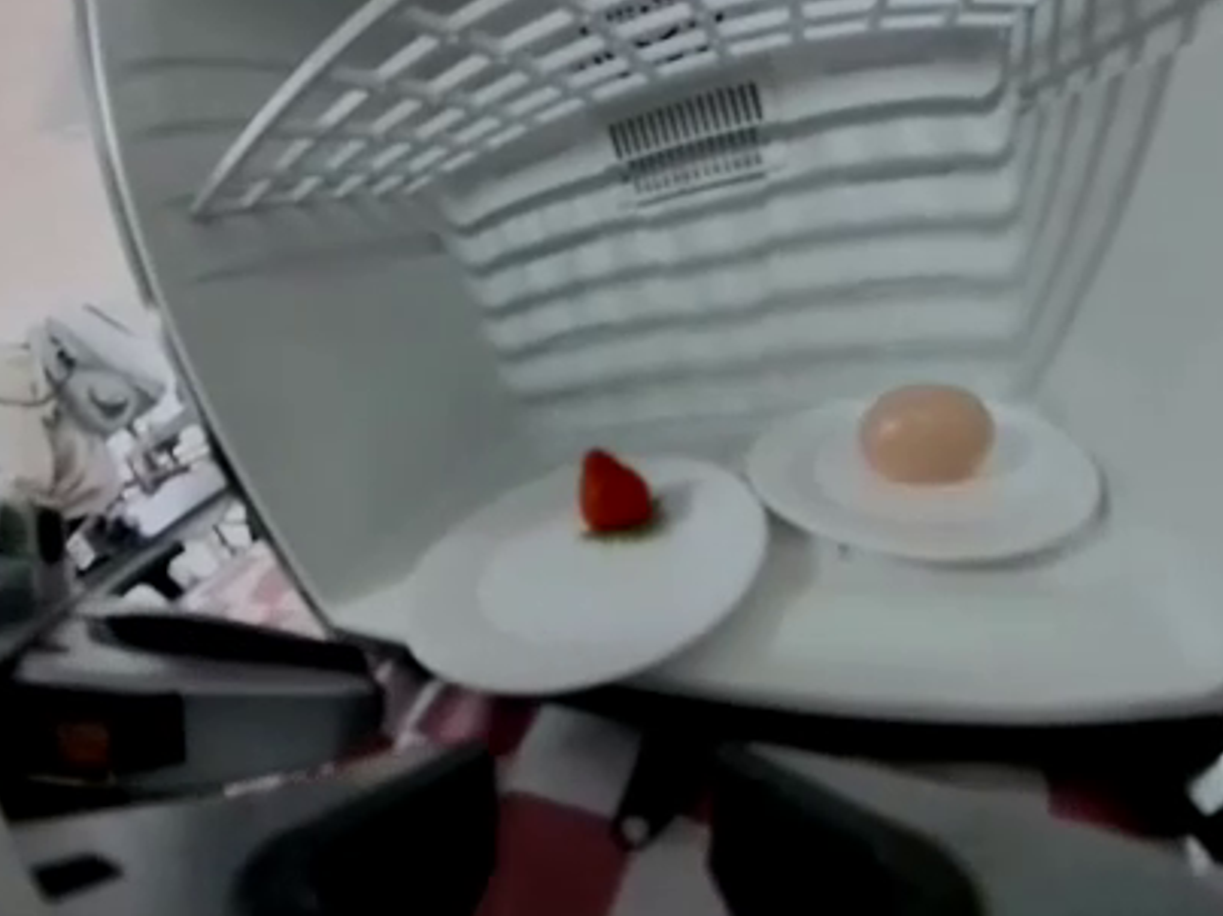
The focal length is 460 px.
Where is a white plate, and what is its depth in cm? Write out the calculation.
Position in the image: (520, 605)
Edge pixels: (417, 651), (756, 501)
Span in pixels = √((756 - 417)² + (651 - 501)²) = 371 px
Real span ≈ 15.0 cm
Distance = focal length × real span / span in pixels = 460 × 15.0 / 371 = 18.6 cm
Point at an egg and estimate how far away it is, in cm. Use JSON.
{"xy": [921, 432], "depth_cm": 15.8}
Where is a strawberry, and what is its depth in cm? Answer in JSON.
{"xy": [617, 501], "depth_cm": 19.3}
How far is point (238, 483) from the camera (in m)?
0.19
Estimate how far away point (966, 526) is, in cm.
13.9
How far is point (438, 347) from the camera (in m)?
0.28
